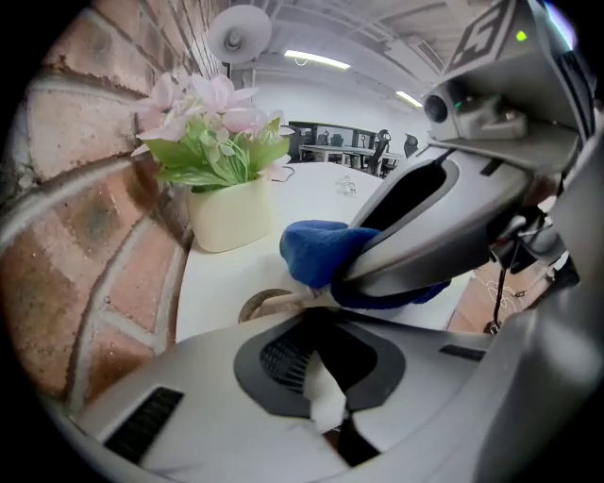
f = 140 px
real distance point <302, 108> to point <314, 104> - 349 millimeters
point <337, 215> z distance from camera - 256 millimeters
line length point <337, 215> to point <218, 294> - 216 millimeters
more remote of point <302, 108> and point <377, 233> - point <302, 108>
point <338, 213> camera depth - 262 millimeters
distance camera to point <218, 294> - 120 millimeters
